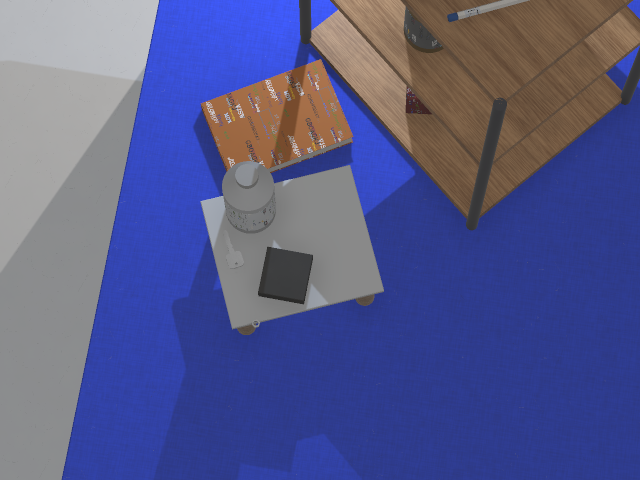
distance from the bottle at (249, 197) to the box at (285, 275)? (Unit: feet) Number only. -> 0.5
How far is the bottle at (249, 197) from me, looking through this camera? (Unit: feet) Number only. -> 9.0
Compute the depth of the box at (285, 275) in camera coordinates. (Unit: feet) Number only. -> 9.3
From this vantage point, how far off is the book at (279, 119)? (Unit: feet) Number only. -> 9.7
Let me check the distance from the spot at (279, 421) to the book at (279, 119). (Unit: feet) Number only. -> 1.4
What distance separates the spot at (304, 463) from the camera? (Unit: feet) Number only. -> 9.4
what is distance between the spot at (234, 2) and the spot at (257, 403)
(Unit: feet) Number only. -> 2.0
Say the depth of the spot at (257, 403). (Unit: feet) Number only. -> 9.5
